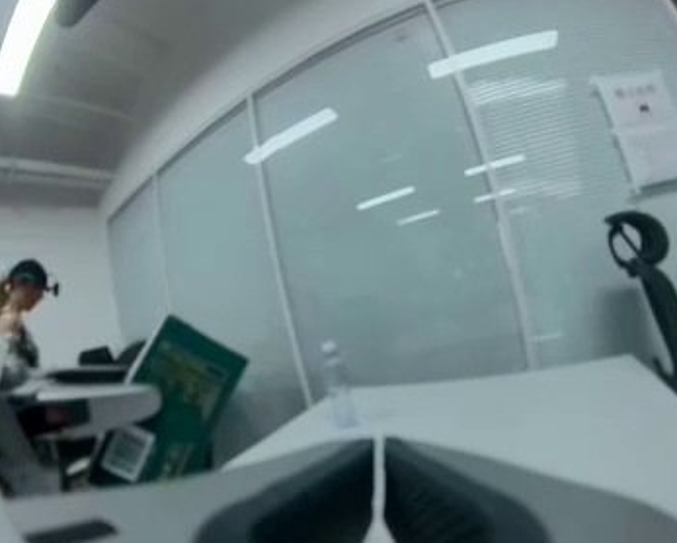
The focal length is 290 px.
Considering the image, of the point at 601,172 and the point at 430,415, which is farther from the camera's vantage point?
the point at 601,172

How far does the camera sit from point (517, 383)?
66.6 centimetres

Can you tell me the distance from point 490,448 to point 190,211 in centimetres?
210.3

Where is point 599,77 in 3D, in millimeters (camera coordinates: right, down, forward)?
(978, -793, 765)

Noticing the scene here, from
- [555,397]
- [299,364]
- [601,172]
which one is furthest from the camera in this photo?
[299,364]

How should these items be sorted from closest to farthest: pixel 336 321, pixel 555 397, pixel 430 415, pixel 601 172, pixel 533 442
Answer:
pixel 533 442 < pixel 555 397 < pixel 430 415 < pixel 601 172 < pixel 336 321

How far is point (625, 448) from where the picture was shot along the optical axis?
0.922 ft

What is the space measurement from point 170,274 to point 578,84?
2.59m

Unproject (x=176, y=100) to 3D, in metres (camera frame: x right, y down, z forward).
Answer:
(-1.310, -1.357, 2.078)

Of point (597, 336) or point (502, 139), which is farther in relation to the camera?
point (502, 139)

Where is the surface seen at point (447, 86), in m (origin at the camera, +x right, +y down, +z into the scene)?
(0.438, -0.791, 1.085)

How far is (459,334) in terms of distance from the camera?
1.08 m

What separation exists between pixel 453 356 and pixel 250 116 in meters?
1.68

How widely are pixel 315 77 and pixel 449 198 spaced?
984mm

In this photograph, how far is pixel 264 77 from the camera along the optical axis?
1.61m

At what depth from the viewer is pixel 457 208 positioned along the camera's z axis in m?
1.08

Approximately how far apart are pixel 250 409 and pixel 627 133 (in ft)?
7.62

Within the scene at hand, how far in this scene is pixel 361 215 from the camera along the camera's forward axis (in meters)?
1.29

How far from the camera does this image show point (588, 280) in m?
0.83

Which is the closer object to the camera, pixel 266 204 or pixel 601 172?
pixel 601 172

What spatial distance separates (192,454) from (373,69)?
1.55 m

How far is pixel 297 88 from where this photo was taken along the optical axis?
1477mm

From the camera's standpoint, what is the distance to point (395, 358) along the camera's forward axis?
1.22 meters
